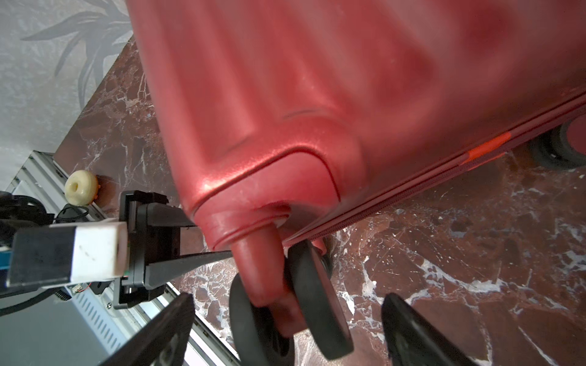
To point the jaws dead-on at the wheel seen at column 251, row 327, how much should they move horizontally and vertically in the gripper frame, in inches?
left: 0.6, down: 0.1
